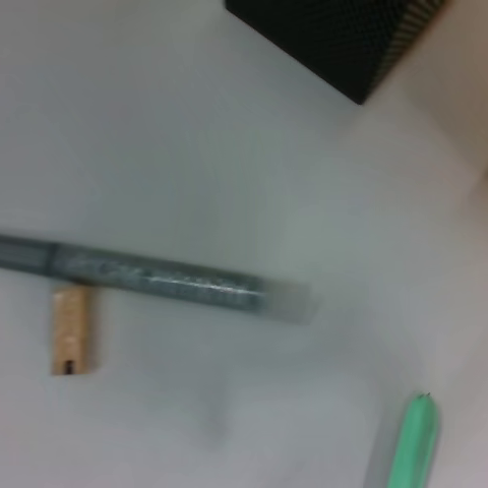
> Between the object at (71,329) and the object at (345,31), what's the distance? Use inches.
5.5
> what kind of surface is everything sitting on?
it's all on a plain, pale greyish-white surface.
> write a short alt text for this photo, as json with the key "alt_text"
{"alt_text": "blurry view of a dark grey pen-like stick, a small tan block, a green rounded object and a black textured object on a pale surface"}
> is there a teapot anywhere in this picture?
no, there isn't one
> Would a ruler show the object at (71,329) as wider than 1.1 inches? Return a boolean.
false
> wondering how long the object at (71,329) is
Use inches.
1.2
